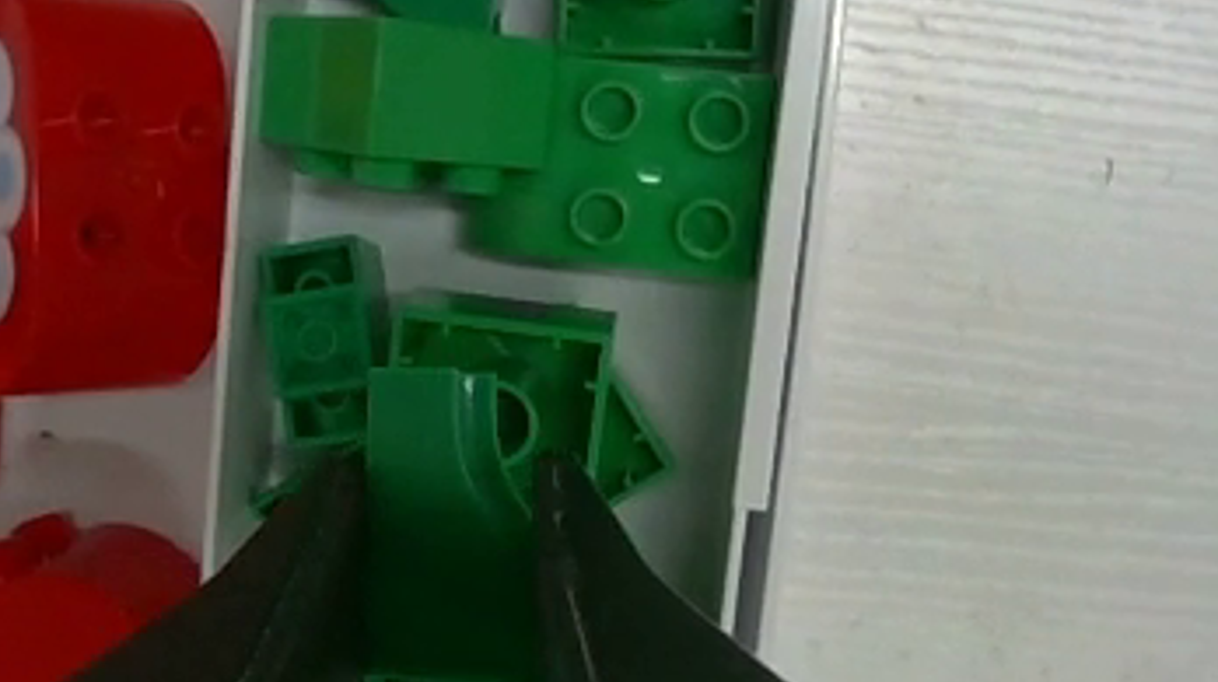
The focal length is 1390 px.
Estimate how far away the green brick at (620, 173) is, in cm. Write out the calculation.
Real size ~ 3.1 cm
Edge pixels: (611, 269), (632, 63)
Apparent size = sqrt((632 - 611)**2 + (269 - 63)**2) = 207 px
Distance = focal length * real size / apparent size = 1390 * 3.1 / 207 = 20.8 cm
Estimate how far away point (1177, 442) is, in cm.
23.7
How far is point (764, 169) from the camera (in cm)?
21.0
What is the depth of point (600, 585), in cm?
10.3
